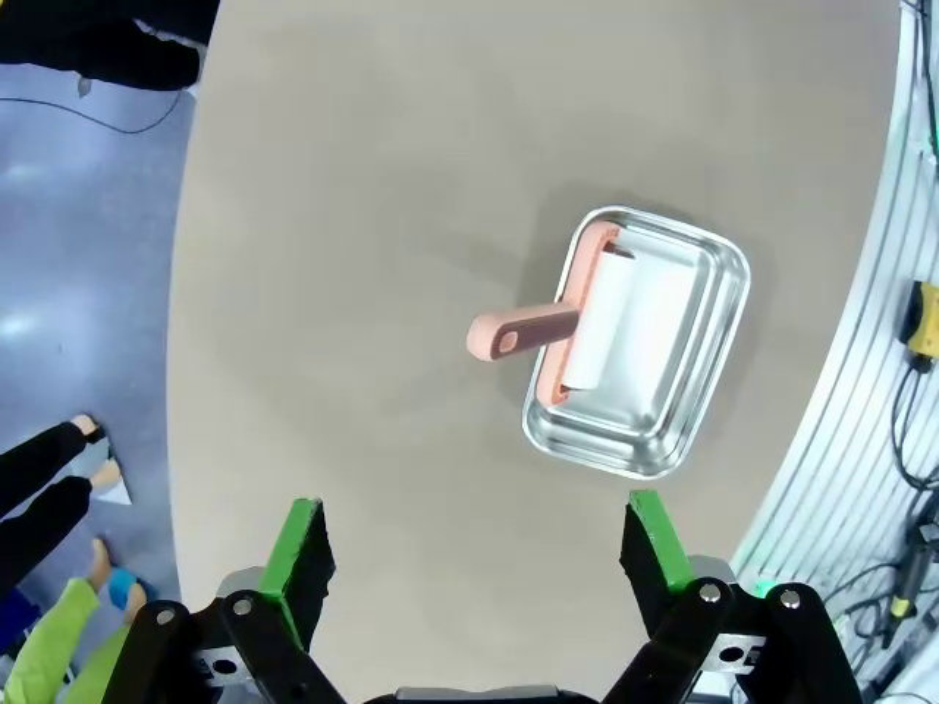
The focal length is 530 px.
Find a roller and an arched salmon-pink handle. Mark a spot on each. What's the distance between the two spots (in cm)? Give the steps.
Roller: at (575, 326), depth ≈ 34.1 cm
Arched salmon-pink handle: at (496, 336), depth ≈ 26.0 cm
Difference in the image plane ≈ 5.7 cm
Depth difference = 34.1 - 26.0 = 8.1 cm
Distance = √(difference in the image plane² + depth difference²) = √(5.7² + 8.1²) = 9.9 cm
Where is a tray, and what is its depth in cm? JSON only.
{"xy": [631, 429], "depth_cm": 42.4}
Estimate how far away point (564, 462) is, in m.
0.45
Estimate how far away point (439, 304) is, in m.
0.42
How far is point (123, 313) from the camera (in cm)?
148.4
